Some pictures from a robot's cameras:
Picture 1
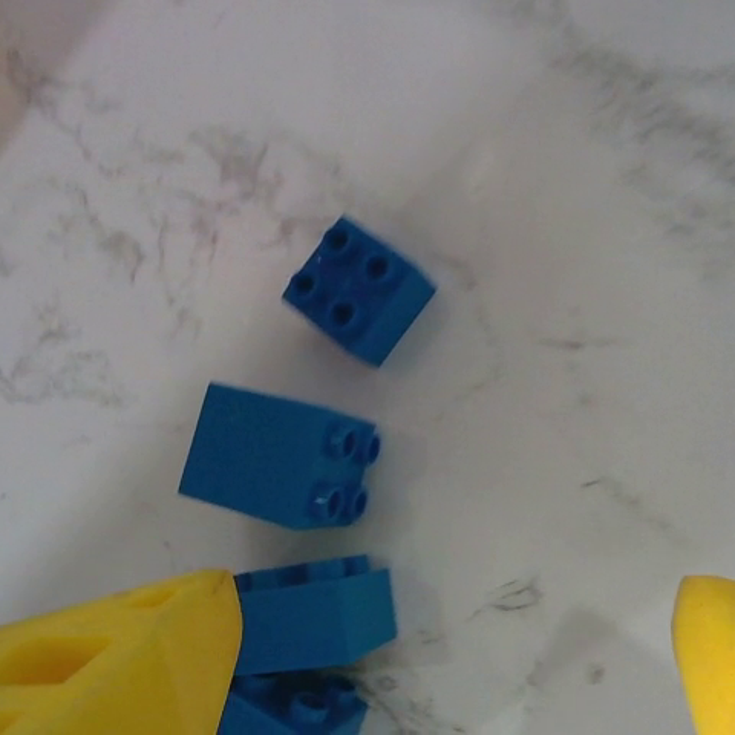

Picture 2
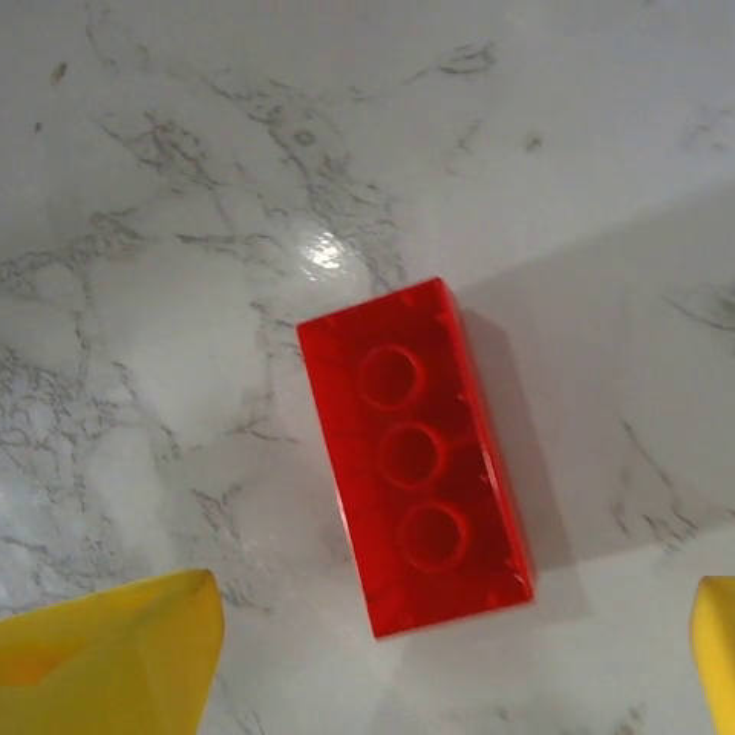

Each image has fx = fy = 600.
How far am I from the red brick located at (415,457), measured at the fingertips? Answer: About 3.2 cm.
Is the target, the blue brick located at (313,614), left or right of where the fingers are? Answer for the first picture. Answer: Left.
